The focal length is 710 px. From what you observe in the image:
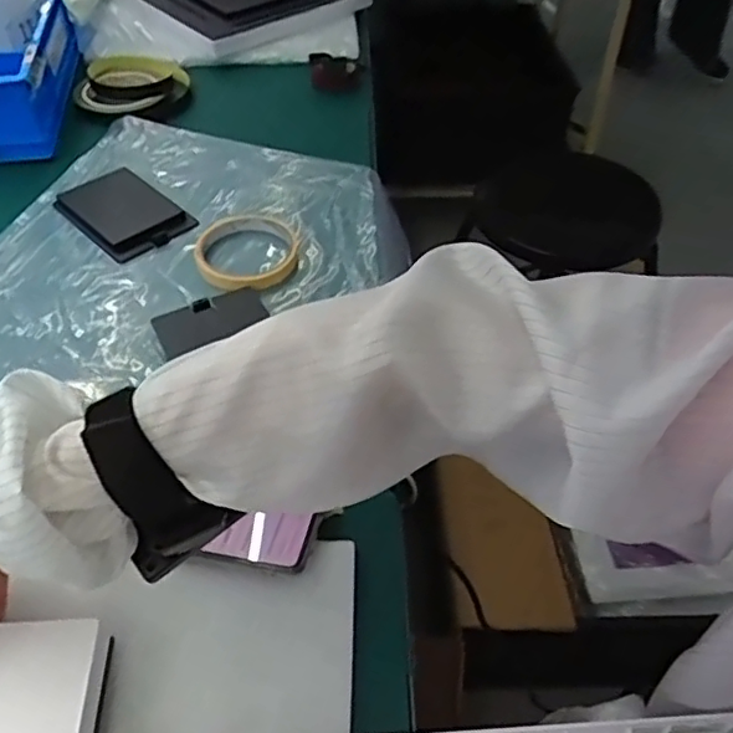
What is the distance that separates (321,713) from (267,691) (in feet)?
0.100

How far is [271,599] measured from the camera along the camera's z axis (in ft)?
1.290

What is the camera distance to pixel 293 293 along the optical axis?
59.4 cm

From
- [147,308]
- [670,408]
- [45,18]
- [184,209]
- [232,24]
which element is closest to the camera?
[670,408]

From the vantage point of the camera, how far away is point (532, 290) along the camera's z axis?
0.914 feet

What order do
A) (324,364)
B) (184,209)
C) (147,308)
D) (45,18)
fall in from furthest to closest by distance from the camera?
(45,18) → (184,209) → (147,308) → (324,364)

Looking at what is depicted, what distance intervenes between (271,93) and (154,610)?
61.5 cm

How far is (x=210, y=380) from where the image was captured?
28.8cm

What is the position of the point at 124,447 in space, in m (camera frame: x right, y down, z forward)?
(-0.099, 0.033, 0.290)

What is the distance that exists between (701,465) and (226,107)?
684mm

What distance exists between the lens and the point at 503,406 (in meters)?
0.280

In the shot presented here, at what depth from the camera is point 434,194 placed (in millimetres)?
1998

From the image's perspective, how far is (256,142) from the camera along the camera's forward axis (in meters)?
0.766

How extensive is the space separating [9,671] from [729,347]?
33.9 centimetres

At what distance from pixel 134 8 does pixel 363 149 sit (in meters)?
0.417

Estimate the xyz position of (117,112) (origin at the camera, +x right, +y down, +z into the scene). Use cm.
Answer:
(-27.0, -27.5, 76.5)

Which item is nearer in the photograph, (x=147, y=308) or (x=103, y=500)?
(x=103, y=500)

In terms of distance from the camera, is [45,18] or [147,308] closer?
[147,308]

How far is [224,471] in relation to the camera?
29.9cm

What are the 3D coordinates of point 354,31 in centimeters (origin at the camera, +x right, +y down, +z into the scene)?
(-1.5, -43.9, 92.7)

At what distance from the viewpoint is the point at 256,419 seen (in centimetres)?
28.8

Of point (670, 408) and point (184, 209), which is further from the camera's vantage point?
point (184, 209)

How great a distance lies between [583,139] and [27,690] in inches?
101.05
